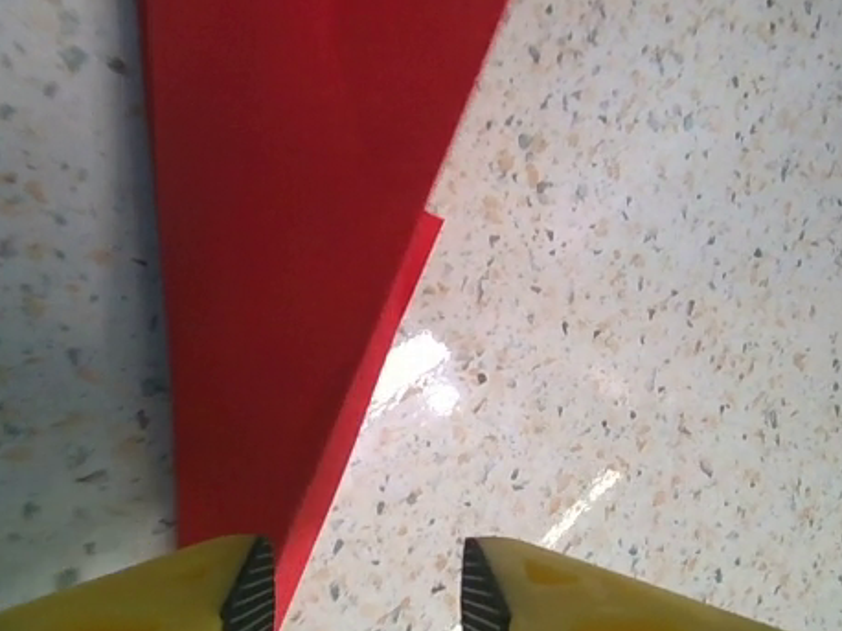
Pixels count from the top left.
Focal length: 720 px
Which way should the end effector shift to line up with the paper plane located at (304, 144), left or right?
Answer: The answer is left.
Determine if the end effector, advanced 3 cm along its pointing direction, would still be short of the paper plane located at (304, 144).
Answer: Yep.
